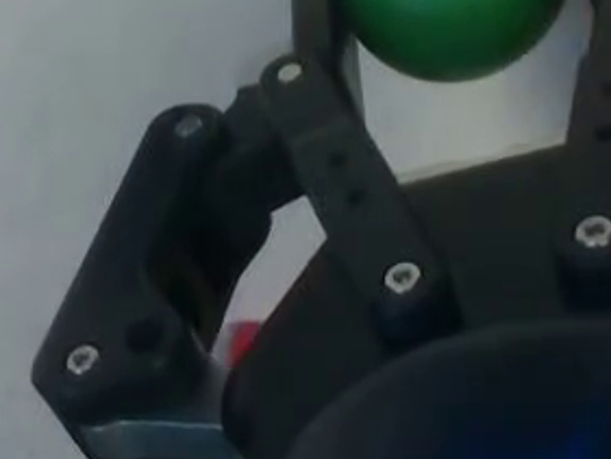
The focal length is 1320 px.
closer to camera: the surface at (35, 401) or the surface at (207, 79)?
The surface at (207, 79).

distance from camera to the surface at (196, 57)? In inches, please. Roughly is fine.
15 inches.

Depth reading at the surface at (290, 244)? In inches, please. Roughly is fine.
17 inches.

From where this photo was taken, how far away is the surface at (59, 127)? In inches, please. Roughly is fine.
15 inches.

